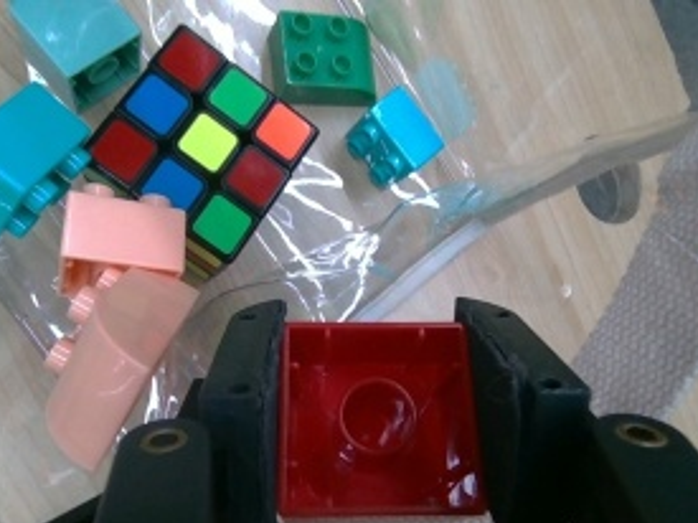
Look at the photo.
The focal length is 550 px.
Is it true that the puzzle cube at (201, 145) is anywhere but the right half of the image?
yes
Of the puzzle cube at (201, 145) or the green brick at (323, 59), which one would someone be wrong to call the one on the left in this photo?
the green brick
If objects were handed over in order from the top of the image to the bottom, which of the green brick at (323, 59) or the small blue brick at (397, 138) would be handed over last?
the small blue brick
